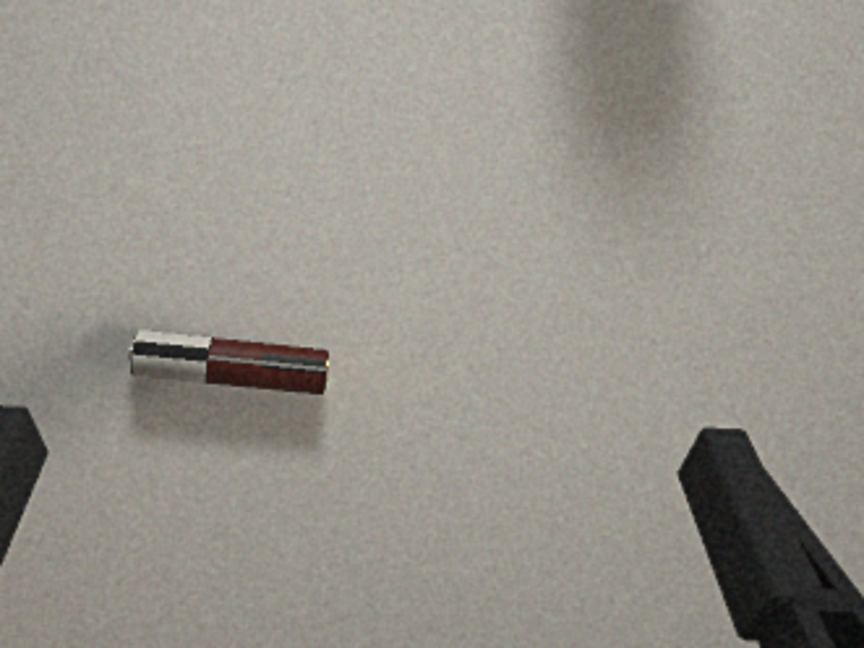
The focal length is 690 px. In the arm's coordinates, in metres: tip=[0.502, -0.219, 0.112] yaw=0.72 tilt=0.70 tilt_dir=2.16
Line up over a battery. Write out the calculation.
Battery: at (228, 361)
Going straight down, the gripper lands at: (331, 368)
Offset right in the picture ≈ -0.024 m
Offset up in the picture ≈ 0.003 m
Picture right, in the arm's axes = (cos(yaw), sin(yaw)) = (cos(0.72), sin(0.72)) = (0.752, 0.659)
Picture up, in the arm's axes = (-sin(yaw), cos(yaw)) = (-0.659, 0.752)
Move = offset right · picture right + offset up · picture up = -0.024 · (0.752, 0.659) + 0.003 · (-0.659, 0.752) = (-0.020, -0.014) m
Goal = tip + move = (0.502, -0.219) + (-0.020, -0.014) = (0.482, -0.233) m
Distance to move = √((-0.020)² + (-0.014)²) = 0.024 m
Lined up already (within 0.02 m)? 0.024 ≥ 0.02, so no
